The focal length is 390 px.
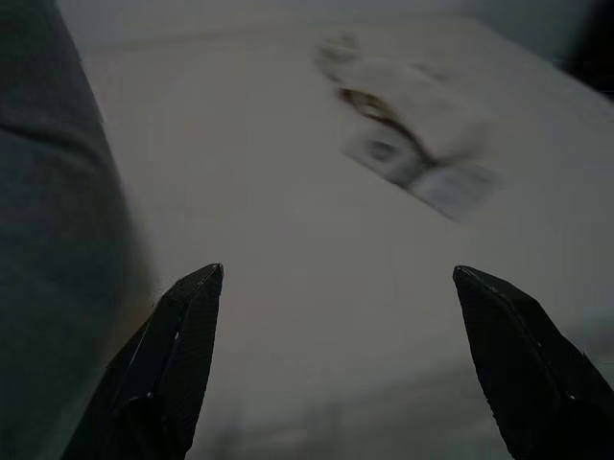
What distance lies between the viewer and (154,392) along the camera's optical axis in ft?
0.218

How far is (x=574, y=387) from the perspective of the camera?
0.066 meters

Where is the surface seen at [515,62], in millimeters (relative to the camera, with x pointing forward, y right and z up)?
(835, 448, 351)

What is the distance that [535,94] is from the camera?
2.546ft

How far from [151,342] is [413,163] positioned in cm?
53.2

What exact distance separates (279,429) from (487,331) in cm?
27.8

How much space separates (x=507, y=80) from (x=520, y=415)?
0.879 m

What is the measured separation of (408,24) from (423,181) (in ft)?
1.937

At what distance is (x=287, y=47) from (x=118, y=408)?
0.878 m

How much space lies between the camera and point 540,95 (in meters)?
0.775

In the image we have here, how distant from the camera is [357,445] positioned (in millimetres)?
329

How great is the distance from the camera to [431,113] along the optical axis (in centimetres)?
56.8

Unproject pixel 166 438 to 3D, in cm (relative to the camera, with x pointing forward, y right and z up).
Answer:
(6.9, -2.5, -3.8)

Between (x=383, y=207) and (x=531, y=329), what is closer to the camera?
(x=531, y=329)

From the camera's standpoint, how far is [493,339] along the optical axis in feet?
0.293

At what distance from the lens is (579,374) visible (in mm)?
69

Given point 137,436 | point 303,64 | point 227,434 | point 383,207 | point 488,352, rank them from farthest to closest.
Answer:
point 303,64 → point 383,207 → point 227,434 → point 488,352 → point 137,436

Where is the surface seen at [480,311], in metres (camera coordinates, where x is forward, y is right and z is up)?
(0.097, 0.043, -0.022)

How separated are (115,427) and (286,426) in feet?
0.965

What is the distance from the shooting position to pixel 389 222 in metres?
0.483

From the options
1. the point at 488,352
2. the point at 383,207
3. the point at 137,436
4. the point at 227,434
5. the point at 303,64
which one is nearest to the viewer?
the point at 137,436

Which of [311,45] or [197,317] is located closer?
[197,317]

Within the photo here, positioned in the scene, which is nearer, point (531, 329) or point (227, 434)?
point (531, 329)
